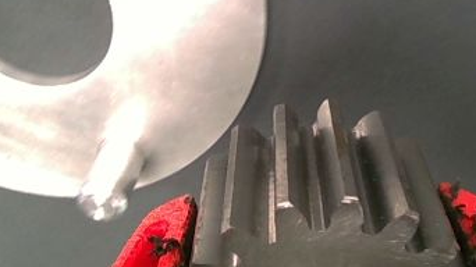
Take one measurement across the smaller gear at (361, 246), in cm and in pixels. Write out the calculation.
Actual size ≈ 3.7 cm
Opposite edges: (194, 246), (457, 246)
Apparent size = 457 - 194 = 263 px
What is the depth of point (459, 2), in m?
0.160
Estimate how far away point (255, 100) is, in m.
0.175
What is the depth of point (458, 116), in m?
0.178
